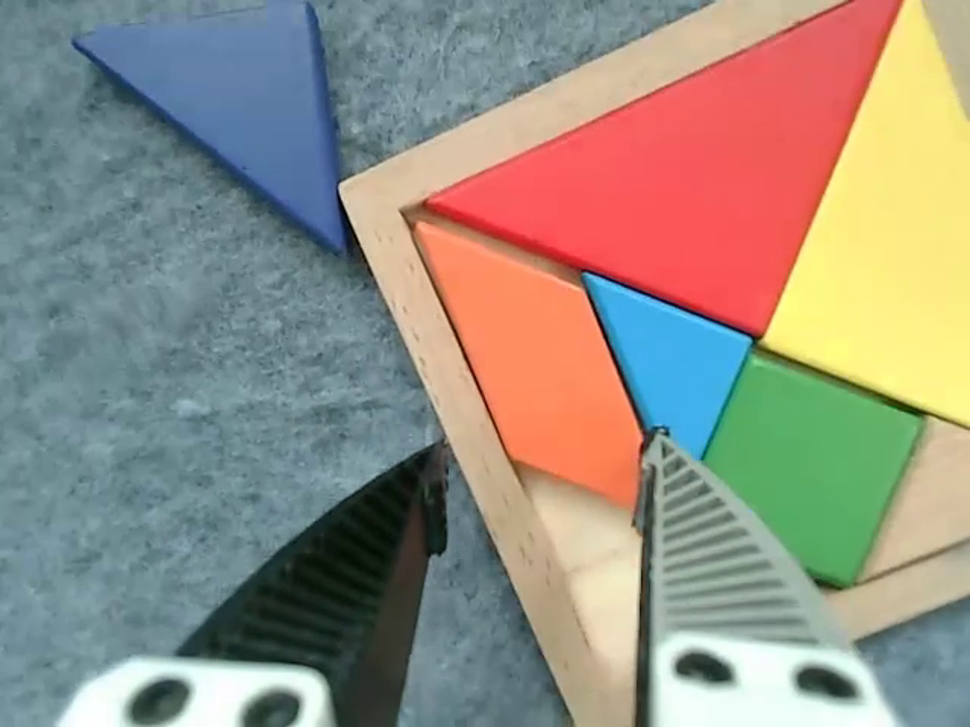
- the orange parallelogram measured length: 0.053 m
